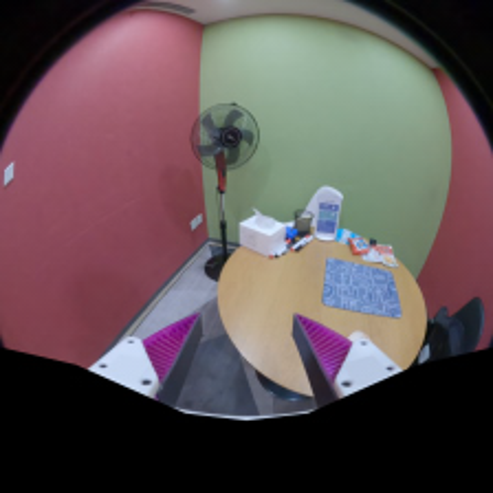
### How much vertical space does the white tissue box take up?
It stands 9.7 cm high.

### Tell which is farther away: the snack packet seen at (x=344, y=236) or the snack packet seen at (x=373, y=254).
The more distant is the snack packet seen at (x=344, y=236).

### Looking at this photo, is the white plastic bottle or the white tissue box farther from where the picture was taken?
My answer is the white plastic bottle.

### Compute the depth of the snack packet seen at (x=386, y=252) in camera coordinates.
Around 72.3 cm.

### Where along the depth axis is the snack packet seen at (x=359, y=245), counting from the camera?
I'd say 73.7 cm.

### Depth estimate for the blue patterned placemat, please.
About 56.9 cm.

